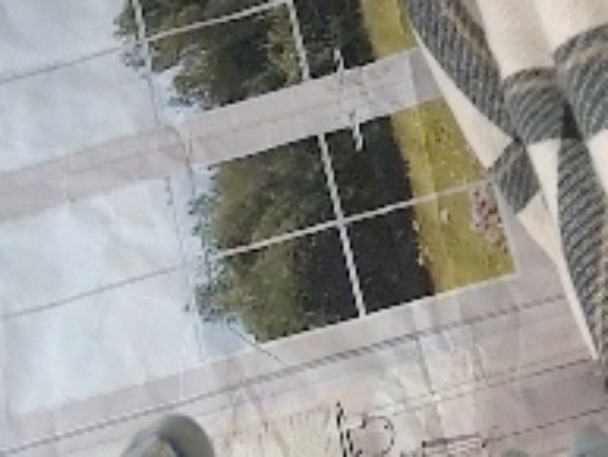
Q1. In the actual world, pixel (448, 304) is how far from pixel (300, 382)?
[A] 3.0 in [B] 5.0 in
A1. B

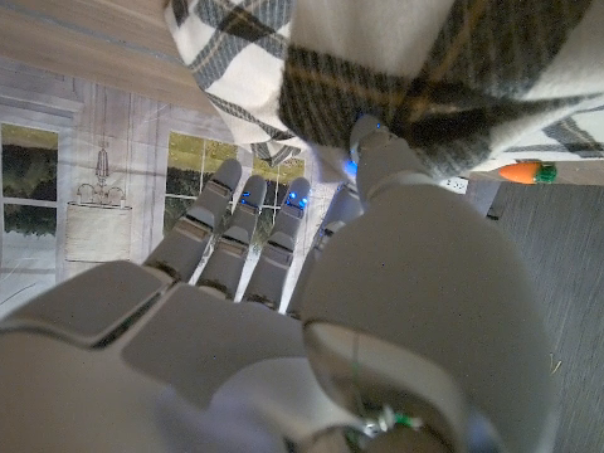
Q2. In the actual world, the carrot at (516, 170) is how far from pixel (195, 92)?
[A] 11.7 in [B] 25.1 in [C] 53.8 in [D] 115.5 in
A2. B

